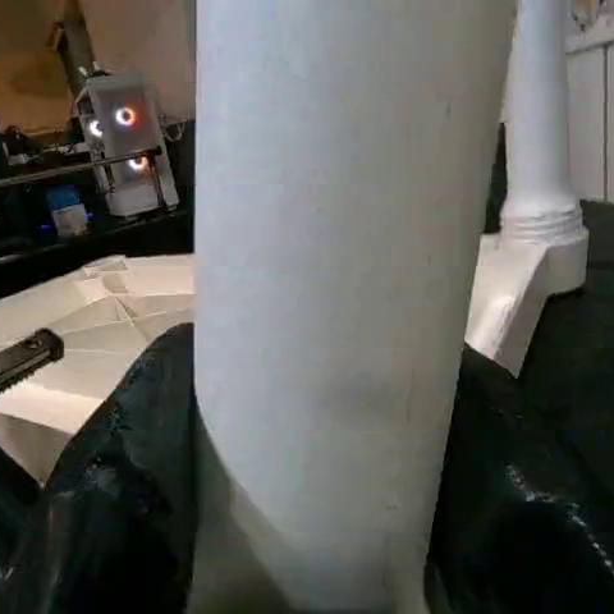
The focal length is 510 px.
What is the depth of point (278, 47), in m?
0.055
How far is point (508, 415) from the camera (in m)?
0.073
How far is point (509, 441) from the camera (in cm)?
6.8
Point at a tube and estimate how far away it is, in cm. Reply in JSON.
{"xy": [346, 256], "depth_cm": 5.9}
